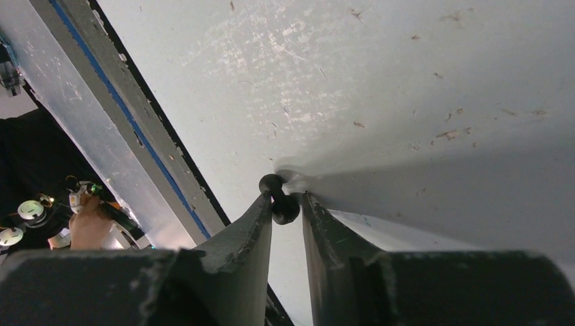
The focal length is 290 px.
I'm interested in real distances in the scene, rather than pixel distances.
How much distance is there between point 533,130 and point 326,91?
2.35 inches

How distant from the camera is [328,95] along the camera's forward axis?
0.343 feet

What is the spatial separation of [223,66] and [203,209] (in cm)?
17.0

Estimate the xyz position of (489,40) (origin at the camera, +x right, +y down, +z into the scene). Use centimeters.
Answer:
(4.5, -2.8, 6.5)

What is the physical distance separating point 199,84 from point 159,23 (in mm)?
36

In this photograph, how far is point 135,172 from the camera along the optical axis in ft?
1.224

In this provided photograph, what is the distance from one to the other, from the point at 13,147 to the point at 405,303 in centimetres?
108.0

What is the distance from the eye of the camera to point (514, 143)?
0.074 metres

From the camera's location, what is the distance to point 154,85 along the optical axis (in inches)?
7.73

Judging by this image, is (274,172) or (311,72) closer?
(311,72)

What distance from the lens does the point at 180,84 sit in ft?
0.566

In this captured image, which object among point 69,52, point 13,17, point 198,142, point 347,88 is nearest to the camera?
point 347,88

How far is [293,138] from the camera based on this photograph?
0.431 feet

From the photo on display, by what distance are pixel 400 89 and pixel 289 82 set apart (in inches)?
1.73

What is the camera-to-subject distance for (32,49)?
0.369 m

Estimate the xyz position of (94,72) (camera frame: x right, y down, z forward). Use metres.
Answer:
(-0.168, -0.078, 0.253)

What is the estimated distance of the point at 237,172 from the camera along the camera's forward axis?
189mm

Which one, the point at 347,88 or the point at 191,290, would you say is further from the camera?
the point at 347,88

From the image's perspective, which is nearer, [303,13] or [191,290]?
[191,290]

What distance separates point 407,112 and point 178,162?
0.205m

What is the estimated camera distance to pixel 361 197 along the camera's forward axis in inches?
4.86

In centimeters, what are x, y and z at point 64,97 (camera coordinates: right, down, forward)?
(-31.3, -9.1, 40.8)

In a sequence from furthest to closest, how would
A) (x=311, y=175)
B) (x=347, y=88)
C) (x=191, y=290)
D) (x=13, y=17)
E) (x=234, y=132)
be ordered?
(x=13, y=17), (x=234, y=132), (x=311, y=175), (x=347, y=88), (x=191, y=290)
